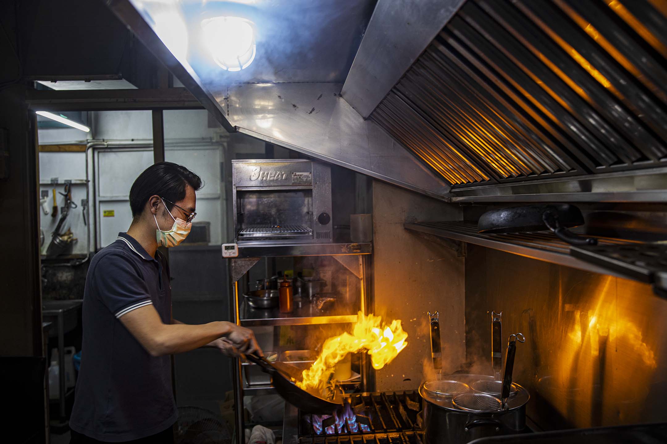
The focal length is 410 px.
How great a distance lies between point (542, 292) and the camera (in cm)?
185

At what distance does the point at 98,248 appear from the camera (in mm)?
4906

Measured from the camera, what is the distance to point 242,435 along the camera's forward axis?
268cm

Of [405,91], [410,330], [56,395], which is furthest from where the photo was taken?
[56,395]

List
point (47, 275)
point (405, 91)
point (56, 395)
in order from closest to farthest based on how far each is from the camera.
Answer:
point (405, 91) → point (56, 395) → point (47, 275)

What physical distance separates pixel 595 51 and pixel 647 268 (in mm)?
501

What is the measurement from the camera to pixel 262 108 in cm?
261

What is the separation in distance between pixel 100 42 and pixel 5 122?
0.90 m

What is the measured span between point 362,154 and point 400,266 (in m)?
0.77

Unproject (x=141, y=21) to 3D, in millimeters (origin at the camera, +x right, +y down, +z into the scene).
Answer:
(-472, -495, 1020)

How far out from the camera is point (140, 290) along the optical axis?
1.51 m

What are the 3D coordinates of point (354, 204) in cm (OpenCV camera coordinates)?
(19, -15, 371)

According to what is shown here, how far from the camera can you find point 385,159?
100 inches

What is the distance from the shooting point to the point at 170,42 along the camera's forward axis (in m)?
1.20

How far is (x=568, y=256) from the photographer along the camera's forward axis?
2.91 ft

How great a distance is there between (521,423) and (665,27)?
4.45 feet

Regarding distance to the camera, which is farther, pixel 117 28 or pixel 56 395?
pixel 56 395

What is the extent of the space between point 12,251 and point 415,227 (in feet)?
9.53

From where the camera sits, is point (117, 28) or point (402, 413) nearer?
point (402, 413)

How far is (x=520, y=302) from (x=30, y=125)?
3.51 m

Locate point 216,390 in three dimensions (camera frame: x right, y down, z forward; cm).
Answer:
(-128, 186, 456)

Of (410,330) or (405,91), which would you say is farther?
(410,330)

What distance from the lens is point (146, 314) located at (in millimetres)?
1465
